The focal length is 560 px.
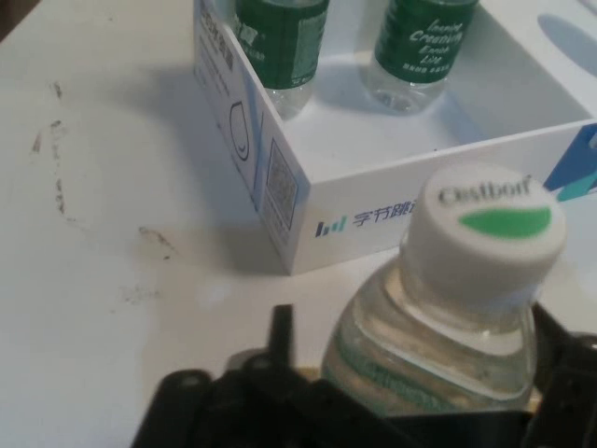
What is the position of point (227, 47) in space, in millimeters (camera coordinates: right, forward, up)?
(-44, 342, 106)

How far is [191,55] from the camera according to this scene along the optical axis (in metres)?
0.444

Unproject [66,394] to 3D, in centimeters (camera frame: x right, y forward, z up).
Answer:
(-10.8, 26.5, -8.0)

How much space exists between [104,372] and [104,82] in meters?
0.223

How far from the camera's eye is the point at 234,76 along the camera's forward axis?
340 mm

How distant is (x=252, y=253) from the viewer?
333 millimetres

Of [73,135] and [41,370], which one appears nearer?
[41,370]

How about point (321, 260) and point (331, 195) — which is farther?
point (321, 260)

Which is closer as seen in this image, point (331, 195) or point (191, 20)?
point (331, 195)

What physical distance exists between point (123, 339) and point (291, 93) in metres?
0.197

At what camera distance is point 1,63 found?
40.3 cm

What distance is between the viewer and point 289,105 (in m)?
0.398

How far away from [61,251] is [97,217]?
0.030m

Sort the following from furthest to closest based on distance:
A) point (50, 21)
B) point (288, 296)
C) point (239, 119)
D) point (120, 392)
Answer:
1. point (50, 21)
2. point (239, 119)
3. point (288, 296)
4. point (120, 392)

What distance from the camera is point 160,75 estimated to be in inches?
16.66

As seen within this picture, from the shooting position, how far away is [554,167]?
1.177ft

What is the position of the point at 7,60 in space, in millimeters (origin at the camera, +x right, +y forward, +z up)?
(-208, 406, 116)

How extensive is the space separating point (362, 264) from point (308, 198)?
83 mm

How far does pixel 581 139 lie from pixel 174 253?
0.828ft

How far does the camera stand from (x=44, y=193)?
0.336 m

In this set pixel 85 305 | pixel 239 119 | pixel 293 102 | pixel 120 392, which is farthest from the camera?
pixel 293 102

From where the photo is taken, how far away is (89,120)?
1.250 feet

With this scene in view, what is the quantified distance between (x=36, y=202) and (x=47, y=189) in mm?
10
